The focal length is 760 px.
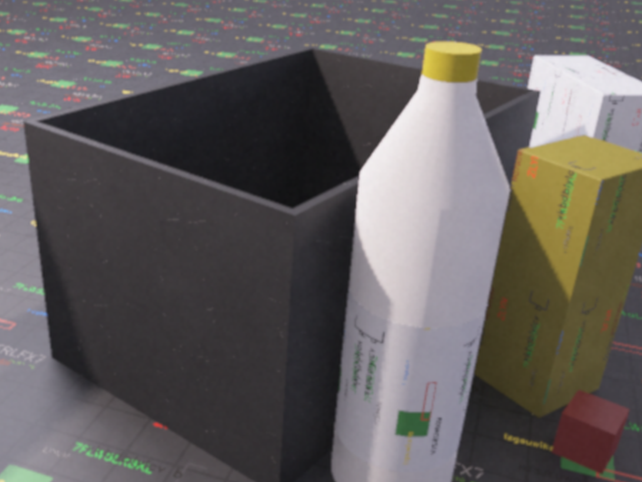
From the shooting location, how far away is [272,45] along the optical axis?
6.244 ft

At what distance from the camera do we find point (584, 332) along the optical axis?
630 millimetres

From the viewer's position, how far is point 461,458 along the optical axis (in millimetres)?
592

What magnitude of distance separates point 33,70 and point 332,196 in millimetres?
1301

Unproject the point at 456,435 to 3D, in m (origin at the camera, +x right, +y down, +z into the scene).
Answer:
(0.092, 0.133, 0.526)

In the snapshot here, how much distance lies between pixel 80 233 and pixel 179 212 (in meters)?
0.119

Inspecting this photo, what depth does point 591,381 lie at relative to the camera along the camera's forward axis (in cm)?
67.4

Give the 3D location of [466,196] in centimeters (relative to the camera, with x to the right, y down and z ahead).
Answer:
(8.0, -2.4, 43.4)

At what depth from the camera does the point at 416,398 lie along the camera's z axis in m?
0.489

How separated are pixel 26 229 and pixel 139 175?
0.451 meters

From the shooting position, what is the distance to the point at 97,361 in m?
0.621

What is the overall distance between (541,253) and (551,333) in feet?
0.212

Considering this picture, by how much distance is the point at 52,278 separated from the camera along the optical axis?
24.41 inches

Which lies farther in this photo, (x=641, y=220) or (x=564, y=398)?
(x=564, y=398)

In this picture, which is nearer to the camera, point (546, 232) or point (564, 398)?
point (546, 232)

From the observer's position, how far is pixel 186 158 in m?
0.729
